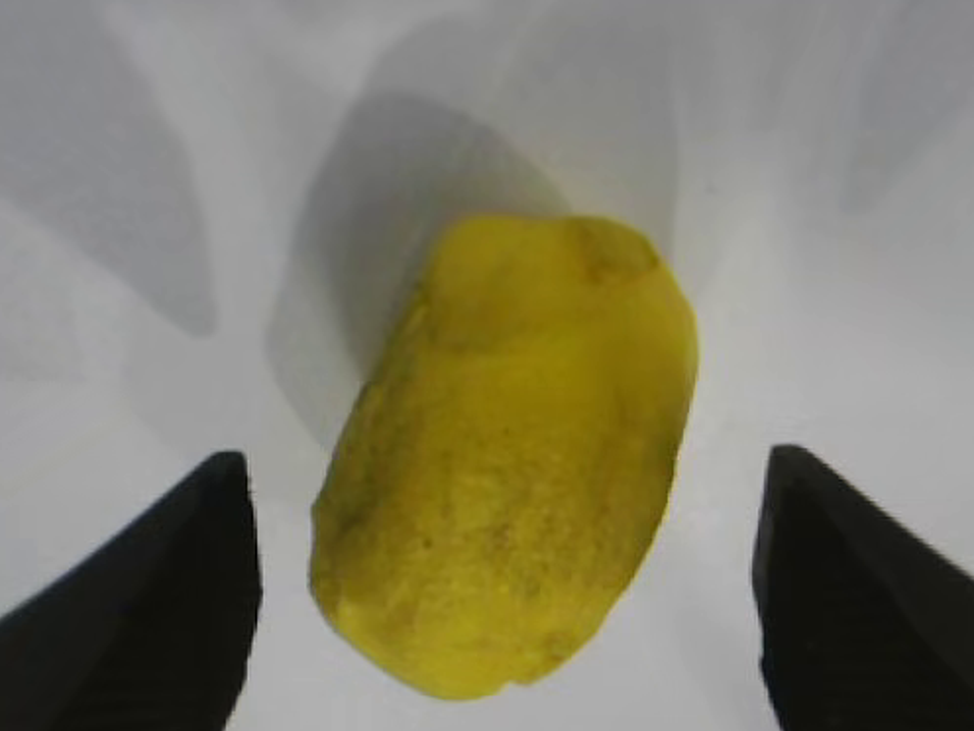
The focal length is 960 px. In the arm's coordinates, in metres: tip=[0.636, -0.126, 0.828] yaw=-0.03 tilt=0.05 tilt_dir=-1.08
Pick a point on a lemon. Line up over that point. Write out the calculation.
Lemon: at (507, 452)
Where the gripper would land: (503, 515)
Error right in the image ≈ 0.001 m
Error up in the image ≈ 0.010 m
Image right, in the arm's axes = (cos(yaw), sin(yaw)) = (cos(-0.03), sin(-0.03)) = (1.000, -0.030)
Image up, in the arm's axes = (-sin(yaw), cos(yaw)) = (0.030, 1.000)
Move = error right · image right + error up · image up = 0.001 · (1.000, -0.030) + 0.010 · (0.030, 1.000) = (0.001, 0.010) m
Target = tip + move = (0.636, -0.126) + (0.001, 0.010) = (0.637, -0.116) m
Length of the move = √(0.001² + 0.010²) = 0.010 m
Lined up before the move (within 0.02 m)? 0.010 < 0.02, so yes
